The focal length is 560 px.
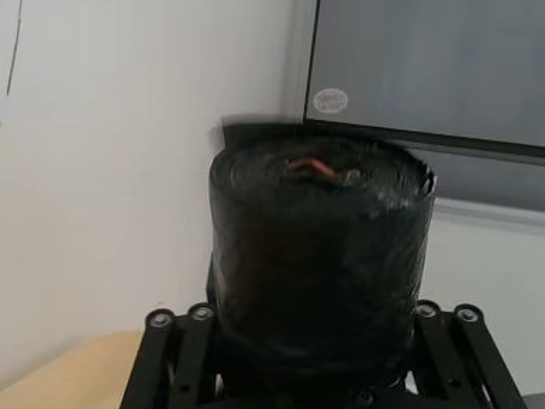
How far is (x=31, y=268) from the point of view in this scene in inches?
19.87

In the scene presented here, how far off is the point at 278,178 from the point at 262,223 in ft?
0.052

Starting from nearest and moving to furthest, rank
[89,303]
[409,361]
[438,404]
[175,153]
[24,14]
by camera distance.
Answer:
[438,404] < [409,361] < [24,14] < [89,303] < [175,153]

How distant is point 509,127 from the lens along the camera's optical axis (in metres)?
1.134

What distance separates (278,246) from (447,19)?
114.8 centimetres

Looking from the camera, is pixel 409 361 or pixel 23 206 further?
pixel 23 206

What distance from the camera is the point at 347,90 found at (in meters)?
1.207

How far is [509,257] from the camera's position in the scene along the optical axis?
0.977 m

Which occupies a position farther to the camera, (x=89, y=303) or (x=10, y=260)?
(x=89, y=303)

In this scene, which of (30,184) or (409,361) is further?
(30,184)

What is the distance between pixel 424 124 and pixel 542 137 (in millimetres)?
240

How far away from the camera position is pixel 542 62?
1103mm

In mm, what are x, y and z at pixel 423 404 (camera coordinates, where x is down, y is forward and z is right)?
(43, 118, 33)

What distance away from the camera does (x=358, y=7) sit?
46.47 inches

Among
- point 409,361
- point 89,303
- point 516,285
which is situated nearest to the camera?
point 409,361

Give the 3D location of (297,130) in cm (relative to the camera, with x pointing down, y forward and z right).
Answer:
(-2.0, 14.9, 0.7)

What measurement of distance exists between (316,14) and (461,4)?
0.300 meters

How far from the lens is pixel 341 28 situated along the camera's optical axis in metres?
1.194

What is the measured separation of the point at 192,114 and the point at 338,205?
0.677m

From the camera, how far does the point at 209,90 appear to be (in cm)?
81.3

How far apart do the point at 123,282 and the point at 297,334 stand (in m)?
0.572

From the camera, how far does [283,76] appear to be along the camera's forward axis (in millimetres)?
1164

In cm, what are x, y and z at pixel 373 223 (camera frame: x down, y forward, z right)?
(0.4, 11.8, 2.2)
